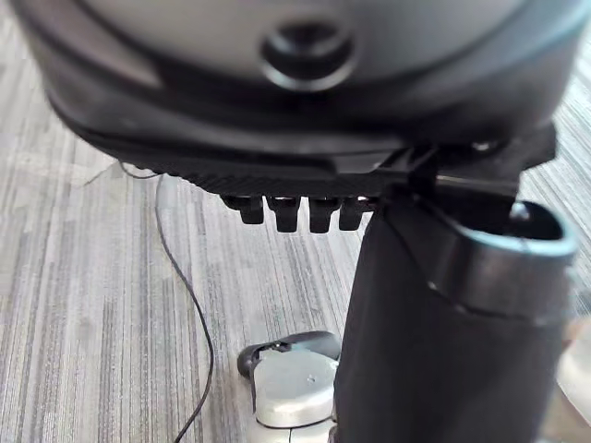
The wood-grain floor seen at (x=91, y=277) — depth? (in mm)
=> about 664 mm
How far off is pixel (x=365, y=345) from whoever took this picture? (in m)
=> about 0.069 m
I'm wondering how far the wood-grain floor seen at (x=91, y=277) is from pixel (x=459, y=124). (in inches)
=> about 32.7 in
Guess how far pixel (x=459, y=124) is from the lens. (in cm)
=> about 5.2 cm
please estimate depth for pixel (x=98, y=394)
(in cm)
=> about 57.0 cm
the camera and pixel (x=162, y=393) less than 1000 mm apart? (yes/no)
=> yes
